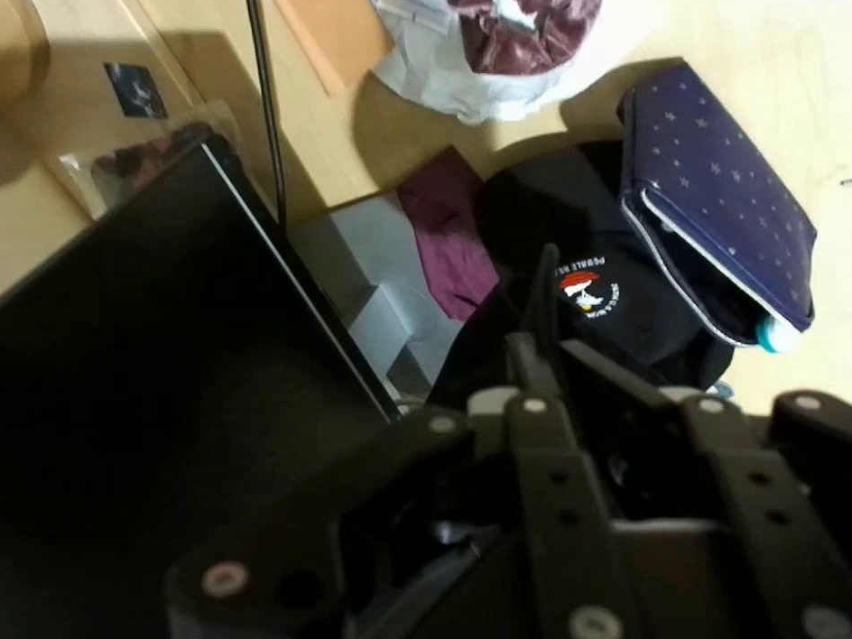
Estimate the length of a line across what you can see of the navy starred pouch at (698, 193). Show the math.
Real span ≈ 19.0 cm
Endpoints: (626, 93), (800, 333)
Apparent span = √((800 − 626)² + (333 − 93)²) = 296 px
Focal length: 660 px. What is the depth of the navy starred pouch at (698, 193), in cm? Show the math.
Distance from the camera = focal length × real span ÷ apparent span = 660 × 19.0 ÷ 296 = 42.4 cm
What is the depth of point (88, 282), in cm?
33.8
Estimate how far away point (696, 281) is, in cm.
42.1
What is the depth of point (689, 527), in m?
0.093
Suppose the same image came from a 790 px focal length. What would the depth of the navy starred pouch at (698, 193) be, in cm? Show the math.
Distance from the camera = focal length × real span ÷ apparent span = 790 × 19.0 ÷ 296 = 50.7 cm
